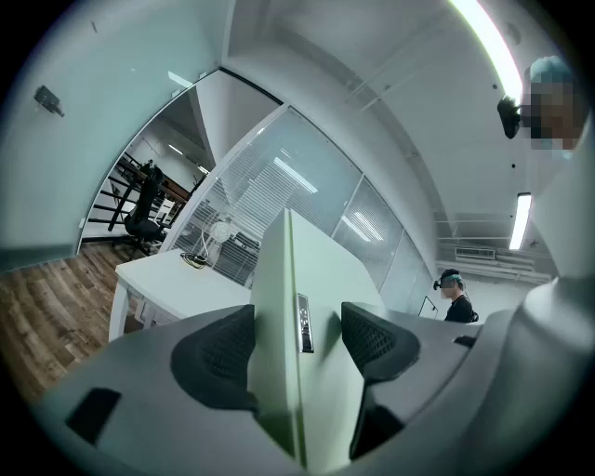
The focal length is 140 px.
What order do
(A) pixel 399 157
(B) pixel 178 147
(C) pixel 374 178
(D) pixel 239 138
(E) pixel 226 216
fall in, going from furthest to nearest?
(B) pixel 178 147
(D) pixel 239 138
(A) pixel 399 157
(C) pixel 374 178
(E) pixel 226 216

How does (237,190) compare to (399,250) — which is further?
(399,250)

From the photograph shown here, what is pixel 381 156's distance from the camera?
1.484 metres

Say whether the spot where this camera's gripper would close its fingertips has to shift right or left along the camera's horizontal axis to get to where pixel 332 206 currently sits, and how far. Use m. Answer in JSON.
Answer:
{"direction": "right", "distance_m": 0.307}

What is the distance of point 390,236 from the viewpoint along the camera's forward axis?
1.578m

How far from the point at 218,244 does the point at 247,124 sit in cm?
192.9

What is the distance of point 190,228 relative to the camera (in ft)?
2.684

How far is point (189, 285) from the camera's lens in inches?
19.57

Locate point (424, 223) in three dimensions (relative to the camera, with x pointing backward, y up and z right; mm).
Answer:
(-2003, 258, 2270)

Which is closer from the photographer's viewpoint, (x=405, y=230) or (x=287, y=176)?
(x=287, y=176)

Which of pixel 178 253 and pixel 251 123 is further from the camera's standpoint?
pixel 251 123

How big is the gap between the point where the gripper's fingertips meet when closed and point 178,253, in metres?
0.936

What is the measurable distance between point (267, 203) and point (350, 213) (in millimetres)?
801

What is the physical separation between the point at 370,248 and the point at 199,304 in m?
1.540

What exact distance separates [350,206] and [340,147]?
619 millimetres

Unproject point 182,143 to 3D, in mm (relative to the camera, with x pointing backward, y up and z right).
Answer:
(-3641, 3414, -4142)

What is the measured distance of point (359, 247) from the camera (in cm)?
136.3

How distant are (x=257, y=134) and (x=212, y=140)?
1651mm

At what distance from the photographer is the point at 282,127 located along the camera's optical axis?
40.58 inches

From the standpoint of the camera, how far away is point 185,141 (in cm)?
366.2

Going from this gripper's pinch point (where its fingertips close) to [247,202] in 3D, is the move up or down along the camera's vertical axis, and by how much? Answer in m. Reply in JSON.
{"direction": "up", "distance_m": 0.312}

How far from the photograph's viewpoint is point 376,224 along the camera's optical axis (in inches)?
57.92

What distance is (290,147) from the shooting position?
3.498ft

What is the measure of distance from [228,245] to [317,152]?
1103 mm

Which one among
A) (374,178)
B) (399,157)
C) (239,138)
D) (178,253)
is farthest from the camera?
(239,138)

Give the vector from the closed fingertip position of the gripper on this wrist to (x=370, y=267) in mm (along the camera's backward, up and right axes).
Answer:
(-1333, -274, 804)

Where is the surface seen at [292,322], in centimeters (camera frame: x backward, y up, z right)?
(-7.1, -4.7, -0.3)
